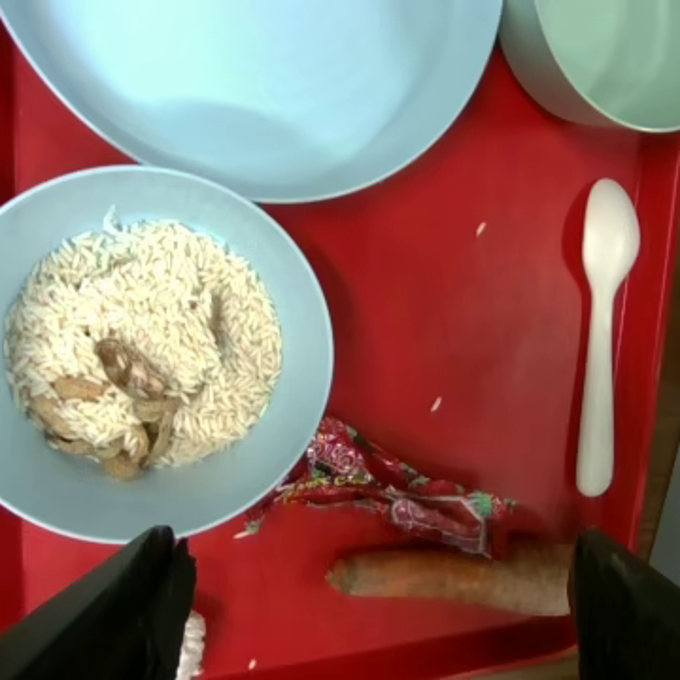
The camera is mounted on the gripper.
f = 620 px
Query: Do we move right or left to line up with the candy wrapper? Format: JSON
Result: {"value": "left"}
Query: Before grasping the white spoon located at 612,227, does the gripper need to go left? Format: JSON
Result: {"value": false}
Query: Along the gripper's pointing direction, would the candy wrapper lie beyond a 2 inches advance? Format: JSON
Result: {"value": true}
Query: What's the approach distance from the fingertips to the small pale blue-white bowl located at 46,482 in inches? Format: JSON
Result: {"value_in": 3.5}
